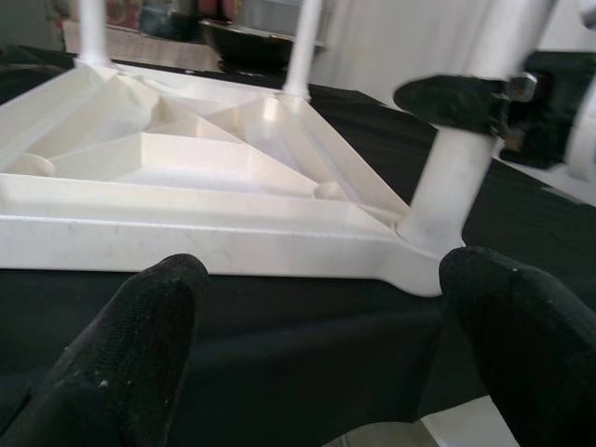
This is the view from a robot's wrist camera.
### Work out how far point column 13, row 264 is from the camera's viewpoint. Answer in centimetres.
That's 20.2 cm.

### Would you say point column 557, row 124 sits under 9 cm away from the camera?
no

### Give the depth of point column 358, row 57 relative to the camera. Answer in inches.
39.2 in from the camera.

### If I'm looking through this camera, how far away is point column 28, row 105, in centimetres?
Close to 33.2 cm.

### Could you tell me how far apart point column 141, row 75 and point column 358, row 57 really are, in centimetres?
About 61.9 cm.

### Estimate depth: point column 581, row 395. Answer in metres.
0.060 m from the camera.

